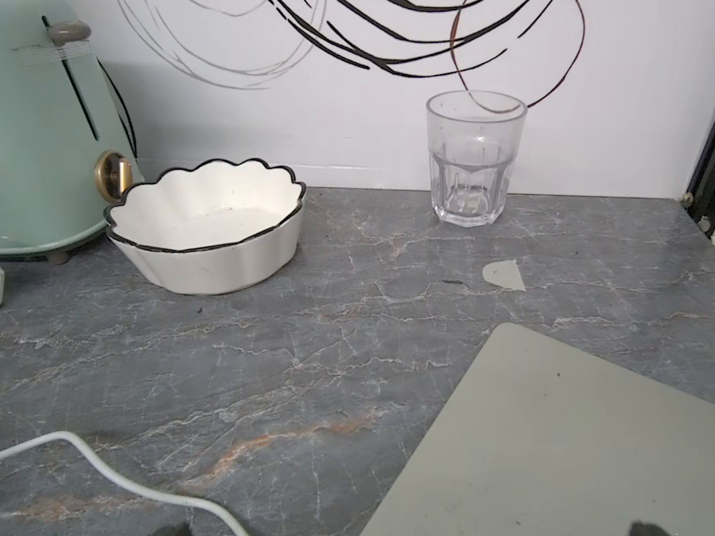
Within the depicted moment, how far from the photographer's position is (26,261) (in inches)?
15.36

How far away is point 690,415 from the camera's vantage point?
21.0 cm

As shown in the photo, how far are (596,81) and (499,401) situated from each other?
0.343 metres

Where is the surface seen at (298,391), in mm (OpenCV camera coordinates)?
(-32, 67, 264)

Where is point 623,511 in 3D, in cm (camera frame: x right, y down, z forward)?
(11.6, 9.9, 17.8)

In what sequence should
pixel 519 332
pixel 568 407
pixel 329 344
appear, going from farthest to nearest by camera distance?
1. pixel 329 344
2. pixel 519 332
3. pixel 568 407

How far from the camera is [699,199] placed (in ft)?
1.395

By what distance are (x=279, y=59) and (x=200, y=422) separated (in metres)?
0.345

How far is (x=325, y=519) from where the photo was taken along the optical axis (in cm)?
20.3

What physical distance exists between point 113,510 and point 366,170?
1.227ft

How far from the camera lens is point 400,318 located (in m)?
0.307

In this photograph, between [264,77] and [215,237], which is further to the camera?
[264,77]

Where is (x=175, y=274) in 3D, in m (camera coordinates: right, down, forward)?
(-0.119, 0.005, 0.321)

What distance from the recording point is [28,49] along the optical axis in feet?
1.069

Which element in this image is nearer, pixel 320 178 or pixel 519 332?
pixel 519 332

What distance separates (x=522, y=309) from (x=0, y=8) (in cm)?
37.8

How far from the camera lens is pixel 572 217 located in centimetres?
39.9

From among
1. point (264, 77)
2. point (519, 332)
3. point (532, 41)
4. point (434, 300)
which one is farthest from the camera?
point (264, 77)

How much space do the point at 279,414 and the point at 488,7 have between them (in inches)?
14.78

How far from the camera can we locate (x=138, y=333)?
1.030ft

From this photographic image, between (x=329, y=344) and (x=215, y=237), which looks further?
(x=215, y=237)

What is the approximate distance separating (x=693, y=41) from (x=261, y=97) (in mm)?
420

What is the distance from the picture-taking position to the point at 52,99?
34.4cm
